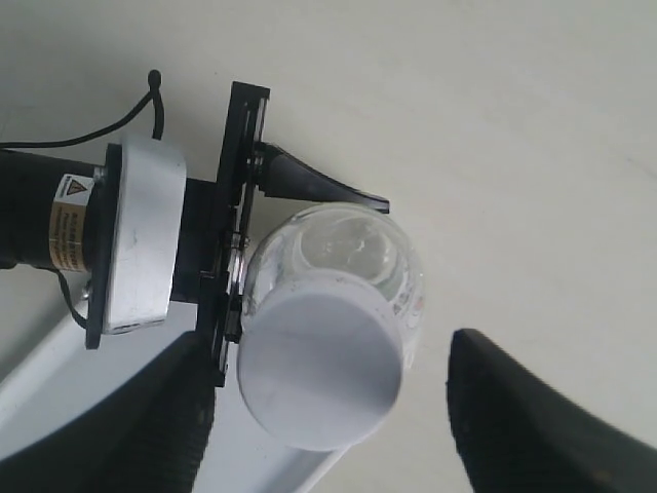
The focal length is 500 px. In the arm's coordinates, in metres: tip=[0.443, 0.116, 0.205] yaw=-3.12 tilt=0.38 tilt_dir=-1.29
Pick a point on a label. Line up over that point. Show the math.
Label: at (67, 213)
Where the gripper would land: (334, 368)
Gap right in the picture ≈ -0.131 m
Gap up in the picture ≈ 0.039 m
Picture right, in the arm's axes = (cos(yaw), sin(yaw)) = (cos(-3.12), sin(-3.12)) = (-1.000, -0.022)
Picture up, in the arm's axes = (-sin(yaw), cos(yaw)) = (0.022, -1.000)
Move = gap right * picture right + gap up * picture up = -0.131 * (-1.000, -0.022) + 0.039 * (0.022, -1.000) = (0.132, -0.036) m
Target = tip + move = (0.443, 0.116) + (0.132, -0.036) = (0.575, 0.080) m
Length of the move = sqrt(0.132^2 + (-0.036)^2) = 0.137 m
Lined up before the move (within 0.02 m)? 0.137 >= 0.02, so no
